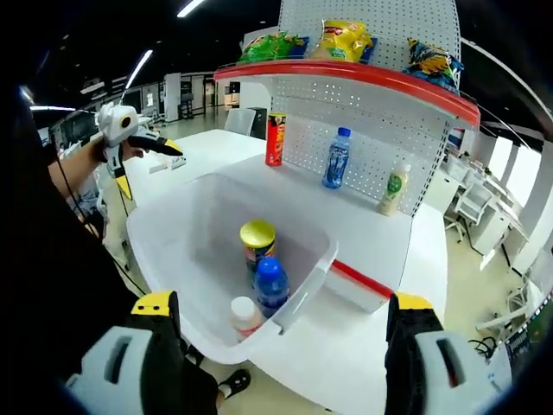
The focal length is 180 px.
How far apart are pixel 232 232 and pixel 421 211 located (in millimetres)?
1010

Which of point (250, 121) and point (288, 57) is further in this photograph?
point (250, 121)

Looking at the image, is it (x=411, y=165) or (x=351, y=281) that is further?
(x=411, y=165)

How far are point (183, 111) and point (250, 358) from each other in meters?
7.834

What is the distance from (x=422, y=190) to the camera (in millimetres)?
478

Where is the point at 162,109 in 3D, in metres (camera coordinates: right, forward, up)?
(-4.730, 5.144, 3.834)

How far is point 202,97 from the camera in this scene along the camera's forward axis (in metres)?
5.833

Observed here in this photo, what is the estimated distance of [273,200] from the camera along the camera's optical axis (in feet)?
1.398

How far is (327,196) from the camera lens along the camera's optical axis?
0.569 metres

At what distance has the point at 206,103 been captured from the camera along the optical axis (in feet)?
19.927

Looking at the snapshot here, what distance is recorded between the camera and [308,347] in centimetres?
33.9

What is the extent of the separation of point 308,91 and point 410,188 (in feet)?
1.671

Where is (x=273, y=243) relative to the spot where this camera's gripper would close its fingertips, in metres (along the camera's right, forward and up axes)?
(-0.033, 0.232, -0.016)

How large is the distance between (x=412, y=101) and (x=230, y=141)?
4.802 feet

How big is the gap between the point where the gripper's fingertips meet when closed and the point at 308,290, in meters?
0.127

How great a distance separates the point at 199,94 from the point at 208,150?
260.02 inches

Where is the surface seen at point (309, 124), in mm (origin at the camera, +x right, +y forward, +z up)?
(98, 649, 325)

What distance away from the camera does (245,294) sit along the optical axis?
44.5 centimetres

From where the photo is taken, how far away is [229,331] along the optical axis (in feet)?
1.163

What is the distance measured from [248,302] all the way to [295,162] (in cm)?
61.5

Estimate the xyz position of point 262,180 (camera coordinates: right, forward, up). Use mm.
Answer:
(-77, 624, 96)

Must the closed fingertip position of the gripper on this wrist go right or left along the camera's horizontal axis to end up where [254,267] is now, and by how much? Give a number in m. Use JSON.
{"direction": "left", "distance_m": 0.078}

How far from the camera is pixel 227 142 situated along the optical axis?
1.494 meters

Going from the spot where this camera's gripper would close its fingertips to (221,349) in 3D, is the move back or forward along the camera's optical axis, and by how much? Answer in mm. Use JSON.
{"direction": "forward", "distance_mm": 31}

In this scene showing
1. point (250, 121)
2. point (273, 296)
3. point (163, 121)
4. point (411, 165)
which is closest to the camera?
point (273, 296)

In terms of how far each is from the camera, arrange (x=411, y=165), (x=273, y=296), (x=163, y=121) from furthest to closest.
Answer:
(x=163, y=121), (x=411, y=165), (x=273, y=296)

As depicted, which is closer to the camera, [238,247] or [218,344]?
[218,344]
